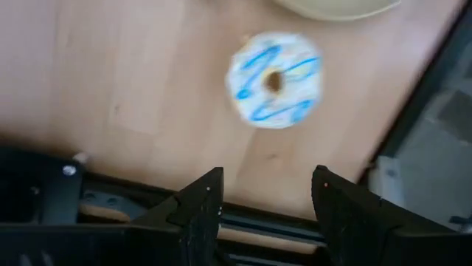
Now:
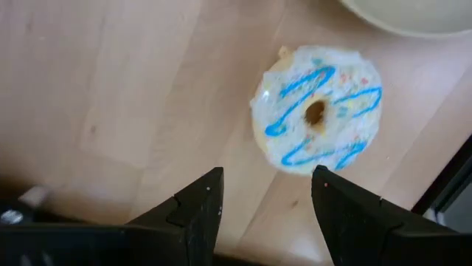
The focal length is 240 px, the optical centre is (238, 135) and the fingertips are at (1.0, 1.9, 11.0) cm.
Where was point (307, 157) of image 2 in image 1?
[270, 112]
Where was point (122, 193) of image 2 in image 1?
[140, 156]
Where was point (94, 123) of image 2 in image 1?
[117, 103]
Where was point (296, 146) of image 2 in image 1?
[261, 105]
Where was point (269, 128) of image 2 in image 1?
[239, 94]
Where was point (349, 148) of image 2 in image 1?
[300, 104]
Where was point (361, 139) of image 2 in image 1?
[308, 96]
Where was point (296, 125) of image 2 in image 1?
[258, 90]
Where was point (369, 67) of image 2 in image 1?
[307, 44]
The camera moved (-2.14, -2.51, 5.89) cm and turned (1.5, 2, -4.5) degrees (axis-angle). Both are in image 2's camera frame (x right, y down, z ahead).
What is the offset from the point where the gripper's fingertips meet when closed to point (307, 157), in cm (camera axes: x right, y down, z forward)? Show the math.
In image 1: (270, 112)
Lens distortion: small
With the camera's turn undone = (270, 112) rotated by (-1.5, -2, 4.5) degrees = (263, 121)
Shift in x = 263 − 307 = -44 px
Pixels from centre = 263 − 238 = 25 px
Depth = (focal length × move right − pixels from centre × move ahead) / shift = (240 × (-2.14) − 25 × 5.89) / (-44) = (-513.6 − 147.25) / (-44) = -660.85 / (-44) = 15.0 cm
Right of the camera = (x − centre x) × depth / focal length = (307 − 238) × 15.0 / 240 = 4.3 cm
Down from the camera = (y − centre y) × depth / focal length = (157 − 135) × 15.0 / 240 = 1.4 cm
Offset = (right, down, depth) − fingertips = (4.3, 1.4, 15.0) − (1.0, 1.9, 11.0) = (3.3, -0.5, 4.0) cm
Would closing now pinch that exact spot? no
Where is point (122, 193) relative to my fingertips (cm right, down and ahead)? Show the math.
In image 1: (140, 156)
Lens distortion: small
With the camera's turn undone = (140, 156) rotated by (-1.5, -2, 4.5) degrees = (128, 154)
Shift in y = 154 − 193 = -39 px
Pixels from centre = 154 − 135 = 19 px
Depth = (focal length × move down − pixels from centre × move ahead) / shift = (240 × (-2.51) − 19 × 5.89) / (-39) = (-602.4 − 111.91) / (-39) = -714.31 / (-39) = 18.3 cm
Right of the camera ≈ -9.0 cm
Down from the camera ≈ 4.5 cm
Offset = (right, down, depth) − fingertips = (-9.0, 4.5, 18.3) − (1.0, 1.9, 11.0) = (-10.0, 2.6, 7.3) cm
Would closing now pinch that exact spot? no
